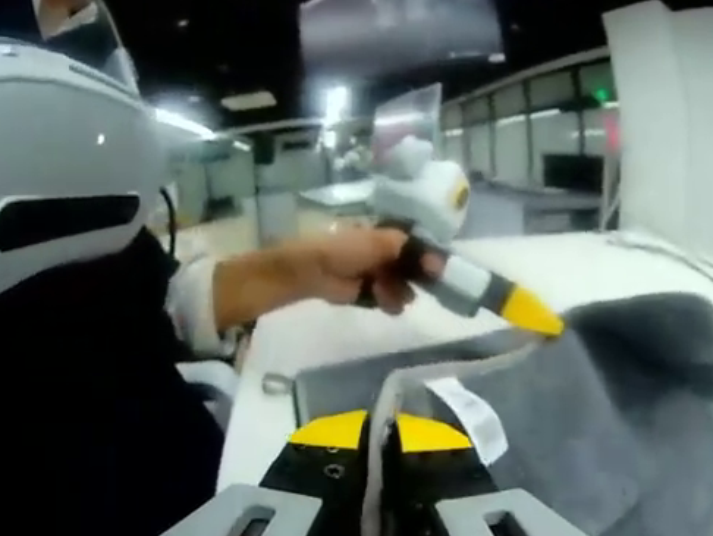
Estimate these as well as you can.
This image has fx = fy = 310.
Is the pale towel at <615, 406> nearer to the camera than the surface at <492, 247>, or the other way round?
pale towel at <615, 406>
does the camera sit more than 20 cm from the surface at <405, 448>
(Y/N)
N
